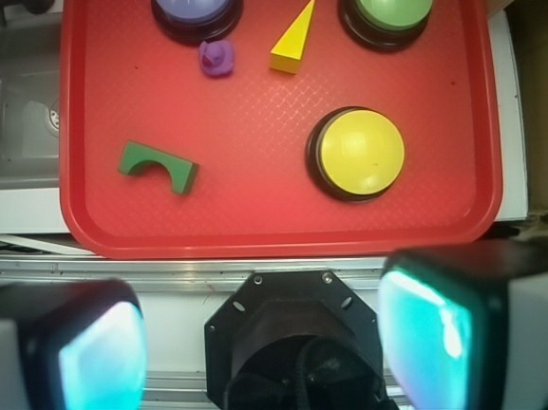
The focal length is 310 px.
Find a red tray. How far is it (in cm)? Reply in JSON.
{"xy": [261, 211], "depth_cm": 28.7}
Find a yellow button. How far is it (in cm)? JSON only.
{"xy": [358, 153], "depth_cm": 25.8}
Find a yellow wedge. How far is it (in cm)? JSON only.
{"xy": [293, 38], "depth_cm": 26.2}
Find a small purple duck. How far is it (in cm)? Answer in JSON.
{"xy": [217, 58], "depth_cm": 26.9}
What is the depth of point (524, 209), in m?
0.29
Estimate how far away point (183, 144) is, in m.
0.29
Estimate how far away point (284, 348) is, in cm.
19.6
